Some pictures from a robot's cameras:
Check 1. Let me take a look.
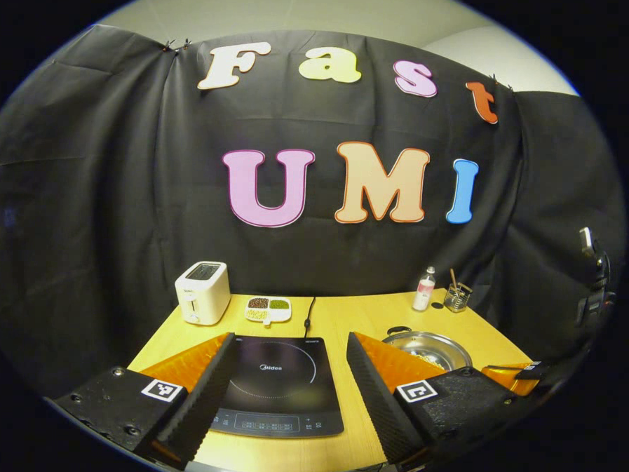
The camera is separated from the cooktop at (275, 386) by 349 millimetres.
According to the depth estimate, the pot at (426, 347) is 467 millimetres from the camera.
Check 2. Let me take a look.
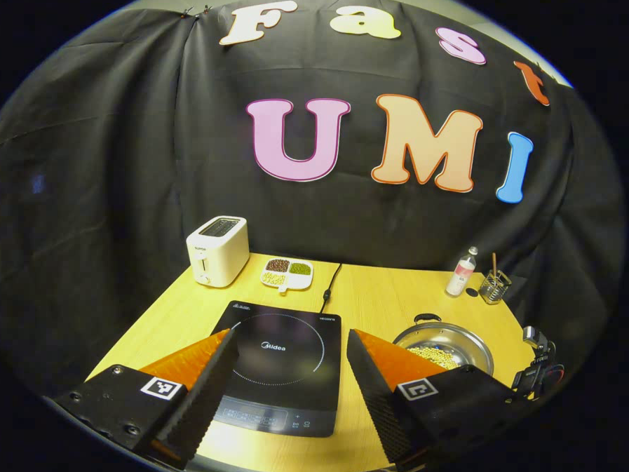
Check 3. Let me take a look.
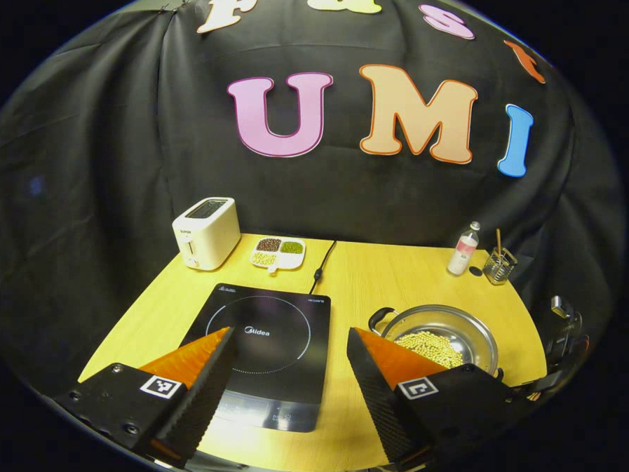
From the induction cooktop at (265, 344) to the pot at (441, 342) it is 349 millimetres.
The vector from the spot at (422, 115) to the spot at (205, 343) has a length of 700 millimetres.
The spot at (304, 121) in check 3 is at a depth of 549 millimetres.
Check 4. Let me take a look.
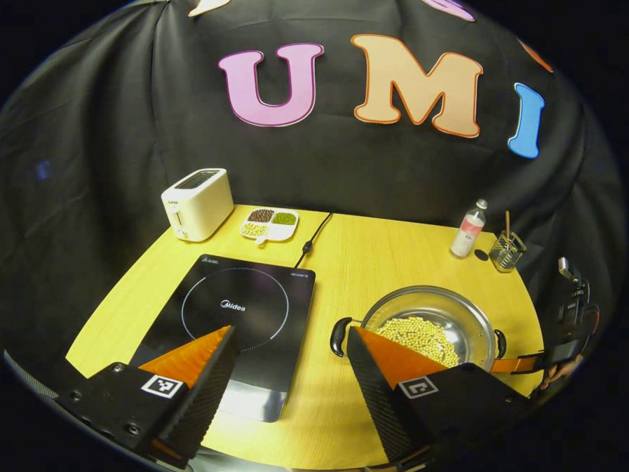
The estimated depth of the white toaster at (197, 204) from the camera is 497 millimetres.
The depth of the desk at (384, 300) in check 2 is 620 millimetres.
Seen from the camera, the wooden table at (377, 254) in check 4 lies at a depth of 572 millimetres.
